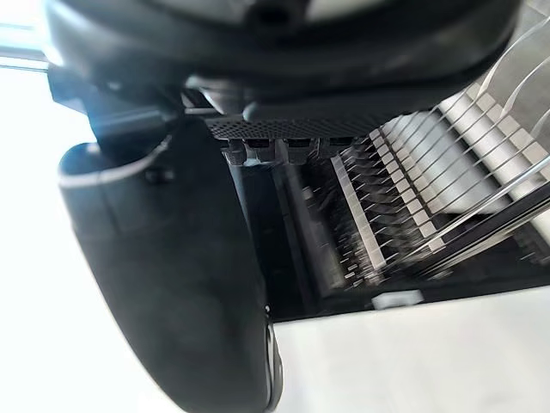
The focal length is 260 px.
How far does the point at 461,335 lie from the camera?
0.31m

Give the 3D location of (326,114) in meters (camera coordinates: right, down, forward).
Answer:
(0.011, -0.022, 0.061)

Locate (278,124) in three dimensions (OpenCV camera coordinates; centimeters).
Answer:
(0.0, -2.6, 8.0)

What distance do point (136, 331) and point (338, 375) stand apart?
0.822ft

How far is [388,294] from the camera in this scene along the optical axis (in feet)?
1.06

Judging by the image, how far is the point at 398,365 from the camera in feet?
0.88

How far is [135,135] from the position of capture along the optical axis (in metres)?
0.05

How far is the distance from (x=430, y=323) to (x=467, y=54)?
0.34 metres

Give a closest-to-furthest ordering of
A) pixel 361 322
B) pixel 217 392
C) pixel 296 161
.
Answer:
pixel 217 392 → pixel 296 161 → pixel 361 322

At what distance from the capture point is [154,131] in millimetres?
51

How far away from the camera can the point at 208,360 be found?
0.199ft

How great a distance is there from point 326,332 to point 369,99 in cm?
26.3

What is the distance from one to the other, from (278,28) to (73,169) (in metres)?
0.04

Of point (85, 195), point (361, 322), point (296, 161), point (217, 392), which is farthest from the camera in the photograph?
point (361, 322)

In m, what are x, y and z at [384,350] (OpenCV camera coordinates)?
(0.112, 0.149, 0.275)

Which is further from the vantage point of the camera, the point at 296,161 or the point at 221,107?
the point at 296,161

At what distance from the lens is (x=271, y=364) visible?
0.252ft

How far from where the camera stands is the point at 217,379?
0.211 feet

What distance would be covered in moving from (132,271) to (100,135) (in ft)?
0.09

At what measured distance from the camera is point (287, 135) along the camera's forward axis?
0.09 meters

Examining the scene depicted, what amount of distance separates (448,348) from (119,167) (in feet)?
1.22

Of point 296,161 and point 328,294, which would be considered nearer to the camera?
point 296,161

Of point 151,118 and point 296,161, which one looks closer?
point 151,118
